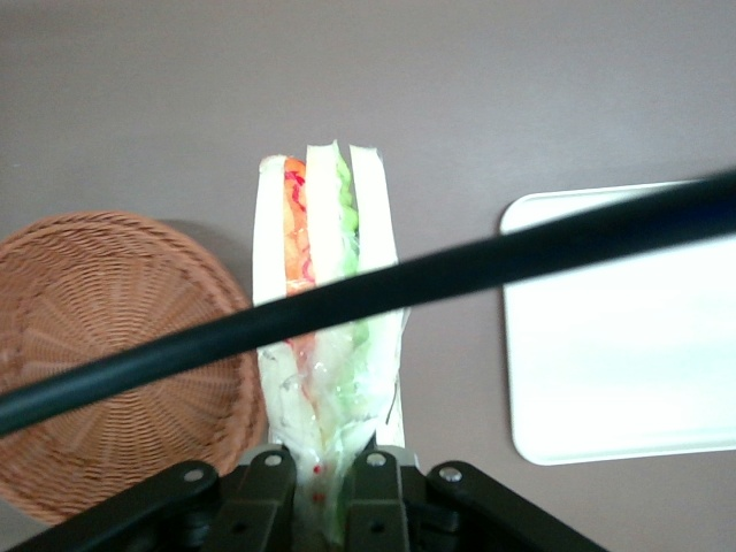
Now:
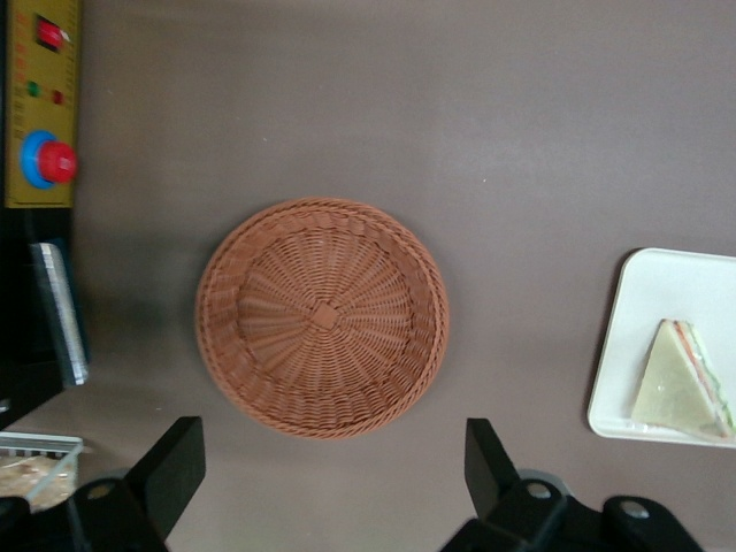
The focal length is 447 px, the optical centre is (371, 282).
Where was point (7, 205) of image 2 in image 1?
out of view
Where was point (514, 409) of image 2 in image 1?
[412, 448]
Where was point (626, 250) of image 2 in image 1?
[500, 205]
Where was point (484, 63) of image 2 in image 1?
[254, 17]
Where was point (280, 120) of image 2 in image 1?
[26, 137]
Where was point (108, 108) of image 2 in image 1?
out of view
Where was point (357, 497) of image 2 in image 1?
out of view
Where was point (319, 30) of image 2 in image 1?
[47, 23]
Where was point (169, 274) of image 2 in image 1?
out of view
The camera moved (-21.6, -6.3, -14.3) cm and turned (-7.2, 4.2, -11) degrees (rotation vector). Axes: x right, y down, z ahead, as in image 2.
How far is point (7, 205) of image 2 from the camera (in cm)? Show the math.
Same point in image 1: out of view, so can't triangulate
Estimated depth: about 42.1 cm
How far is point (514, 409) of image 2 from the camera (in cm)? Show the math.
Same point in image 1: (412, 448)
Lens distortion: small
Corrected for the turn = (412, 448) rotated by (7.2, -4.2, 11) degrees = (352, 388)
Parallax in x = 352 - 514 = -162 px
Pixels from centre = 352 - 371 = -19 px
Depth = (focal length * move right - pixels from centre * move ahead) / parallax = (447 * (-21.6) - (-19) * (-14.3)) / (-162) = (-9655.2 - 271.7) / (-162) = -9926.9 / (-162) = 61.3 cm
